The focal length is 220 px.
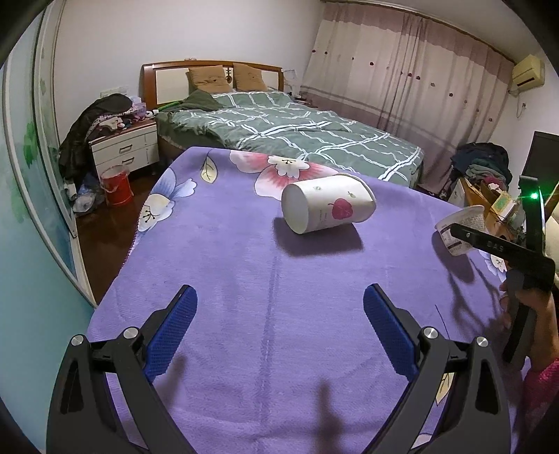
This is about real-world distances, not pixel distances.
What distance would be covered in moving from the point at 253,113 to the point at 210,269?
156.7cm

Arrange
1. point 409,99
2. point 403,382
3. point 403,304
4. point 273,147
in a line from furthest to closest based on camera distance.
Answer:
point 409,99 > point 273,147 > point 403,304 > point 403,382

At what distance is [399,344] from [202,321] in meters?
0.129

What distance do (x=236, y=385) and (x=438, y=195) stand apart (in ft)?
10.243

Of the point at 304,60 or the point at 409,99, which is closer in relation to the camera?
the point at 409,99

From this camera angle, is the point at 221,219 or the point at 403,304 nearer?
the point at 403,304

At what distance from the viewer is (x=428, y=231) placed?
0.899ft

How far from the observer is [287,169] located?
0.308m

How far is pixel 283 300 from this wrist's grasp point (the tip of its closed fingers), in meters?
0.042

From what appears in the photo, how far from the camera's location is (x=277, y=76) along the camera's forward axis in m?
2.377

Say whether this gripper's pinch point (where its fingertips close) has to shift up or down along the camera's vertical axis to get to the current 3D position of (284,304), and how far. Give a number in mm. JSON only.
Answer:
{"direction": "down", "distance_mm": 24}

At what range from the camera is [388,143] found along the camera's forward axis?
1447 millimetres

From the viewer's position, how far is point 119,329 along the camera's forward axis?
11.7 centimetres

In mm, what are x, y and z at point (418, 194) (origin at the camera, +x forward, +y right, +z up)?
(324, 255, 65)

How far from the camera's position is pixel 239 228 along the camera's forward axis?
22.2 cm

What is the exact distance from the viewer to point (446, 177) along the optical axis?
2.113 m

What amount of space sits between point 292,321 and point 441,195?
3.000 meters

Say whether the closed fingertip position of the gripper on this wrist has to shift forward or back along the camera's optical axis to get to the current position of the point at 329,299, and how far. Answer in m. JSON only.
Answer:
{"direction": "forward", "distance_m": 0.041}

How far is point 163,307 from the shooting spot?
0.141 m

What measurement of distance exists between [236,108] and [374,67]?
7.109 ft

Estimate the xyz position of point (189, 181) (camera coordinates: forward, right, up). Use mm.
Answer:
(277, -123, 68)

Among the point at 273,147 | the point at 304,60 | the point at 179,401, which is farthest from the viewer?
the point at 304,60

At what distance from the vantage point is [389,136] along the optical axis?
5.729ft

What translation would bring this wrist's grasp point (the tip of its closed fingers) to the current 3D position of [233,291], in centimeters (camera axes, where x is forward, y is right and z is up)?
(3.5, -3.5, -1.4)

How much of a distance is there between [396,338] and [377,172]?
3.013 feet

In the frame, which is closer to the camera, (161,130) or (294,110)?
(161,130)

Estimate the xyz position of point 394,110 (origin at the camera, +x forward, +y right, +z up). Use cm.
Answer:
(225.5, 158.1, 161.5)
